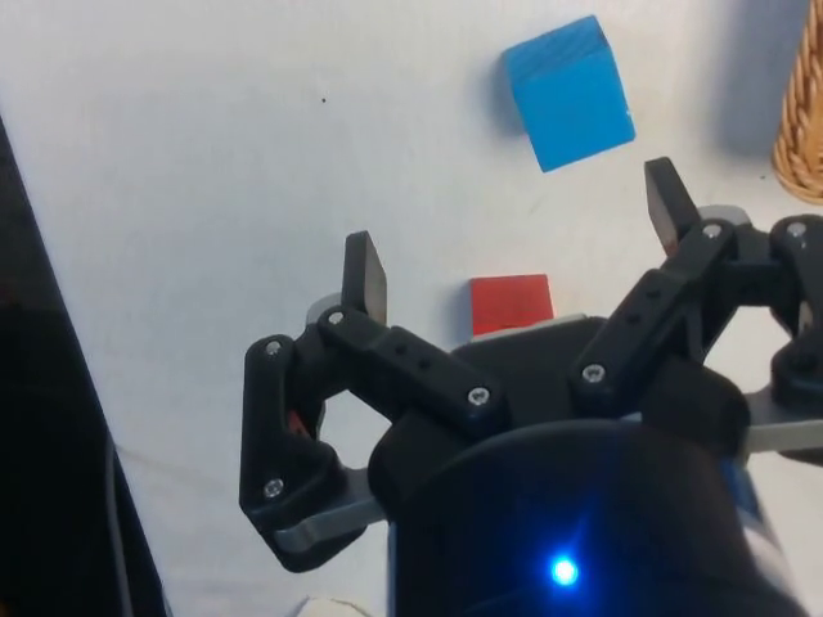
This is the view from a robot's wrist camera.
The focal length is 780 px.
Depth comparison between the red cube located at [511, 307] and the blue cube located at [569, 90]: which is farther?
My answer is the red cube.
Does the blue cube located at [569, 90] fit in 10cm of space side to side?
Yep
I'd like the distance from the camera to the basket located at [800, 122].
Roughly 37cm from the viewpoint.
